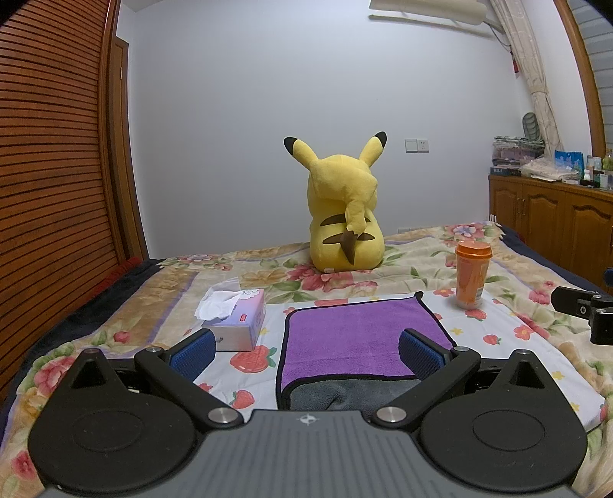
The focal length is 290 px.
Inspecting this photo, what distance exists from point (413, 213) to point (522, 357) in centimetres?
190.3

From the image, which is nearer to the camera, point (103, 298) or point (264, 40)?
point (103, 298)

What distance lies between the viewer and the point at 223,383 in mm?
395

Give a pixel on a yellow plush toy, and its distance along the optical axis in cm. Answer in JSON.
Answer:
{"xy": [345, 218], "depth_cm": 81.9}

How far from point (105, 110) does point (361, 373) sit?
3.624ft

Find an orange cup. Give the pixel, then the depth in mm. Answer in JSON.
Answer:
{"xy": [472, 273], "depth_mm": 502}

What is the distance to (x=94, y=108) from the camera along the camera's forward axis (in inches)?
25.34

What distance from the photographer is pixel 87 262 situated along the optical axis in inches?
26.20

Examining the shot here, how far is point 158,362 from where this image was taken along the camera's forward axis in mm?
82

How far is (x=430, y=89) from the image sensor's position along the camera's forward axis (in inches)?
60.65

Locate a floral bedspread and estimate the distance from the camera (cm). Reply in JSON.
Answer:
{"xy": [541, 313], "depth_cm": 47.3}

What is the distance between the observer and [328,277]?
0.802m

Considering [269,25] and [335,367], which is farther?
[269,25]

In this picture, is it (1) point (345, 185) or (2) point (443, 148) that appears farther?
(2) point (443, 148)

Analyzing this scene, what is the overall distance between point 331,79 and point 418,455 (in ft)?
6.347

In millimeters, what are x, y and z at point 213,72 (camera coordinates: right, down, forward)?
(-636, -1274, 1489)

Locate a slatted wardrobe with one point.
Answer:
(50, 172)

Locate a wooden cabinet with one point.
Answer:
(555,226)

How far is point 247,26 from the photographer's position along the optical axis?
1379mm

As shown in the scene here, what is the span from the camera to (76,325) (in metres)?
0.498

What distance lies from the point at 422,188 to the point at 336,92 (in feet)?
2.787

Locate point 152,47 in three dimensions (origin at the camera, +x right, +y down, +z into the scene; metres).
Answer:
(-1.145, -1.586, 1.373)

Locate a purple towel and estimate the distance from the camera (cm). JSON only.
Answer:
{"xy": [356, 337], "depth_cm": 48.3}
